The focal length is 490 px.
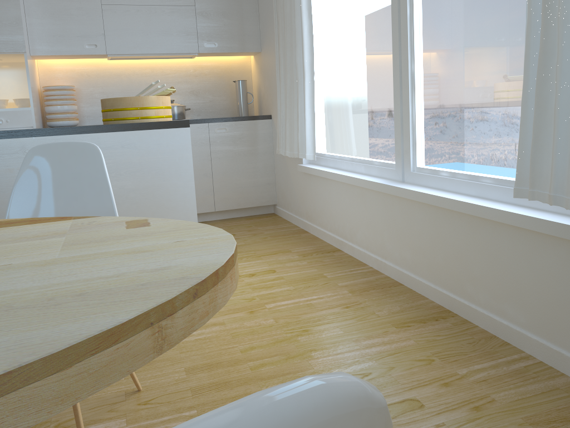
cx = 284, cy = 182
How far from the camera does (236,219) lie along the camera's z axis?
182 inches

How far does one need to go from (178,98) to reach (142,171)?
2490mm

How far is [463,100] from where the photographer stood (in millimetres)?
2222

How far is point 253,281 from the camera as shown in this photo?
2.86 meters

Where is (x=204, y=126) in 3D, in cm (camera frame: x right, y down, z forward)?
(-72, -51, 442)

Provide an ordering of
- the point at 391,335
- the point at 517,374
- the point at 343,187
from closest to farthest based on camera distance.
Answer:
1. the point at 517,374
2. the point at 391,335
3. the point at 343,187

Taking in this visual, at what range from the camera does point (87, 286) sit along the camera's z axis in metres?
0.70

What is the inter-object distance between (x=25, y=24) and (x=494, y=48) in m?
3.64

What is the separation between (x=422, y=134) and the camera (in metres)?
2.55

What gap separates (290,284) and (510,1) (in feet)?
5.76

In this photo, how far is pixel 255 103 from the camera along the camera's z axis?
5098 millimetres

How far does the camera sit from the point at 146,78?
4774 mm

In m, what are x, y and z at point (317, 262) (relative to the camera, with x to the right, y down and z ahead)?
(0.20, 0.51, 3.15)

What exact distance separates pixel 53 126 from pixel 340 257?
282 centimetres

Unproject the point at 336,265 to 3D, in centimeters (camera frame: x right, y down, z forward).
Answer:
(32, 51, 307)

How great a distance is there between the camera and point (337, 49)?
11.1 ft

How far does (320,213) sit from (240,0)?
7.32 feet

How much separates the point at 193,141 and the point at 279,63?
3.42 ft

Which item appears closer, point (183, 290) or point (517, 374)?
point (183, 290)

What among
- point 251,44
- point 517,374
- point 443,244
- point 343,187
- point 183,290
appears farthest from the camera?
point 251,44

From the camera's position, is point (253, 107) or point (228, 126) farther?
point (253, 107)

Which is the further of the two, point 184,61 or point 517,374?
point 184,61

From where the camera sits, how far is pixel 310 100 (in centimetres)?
354
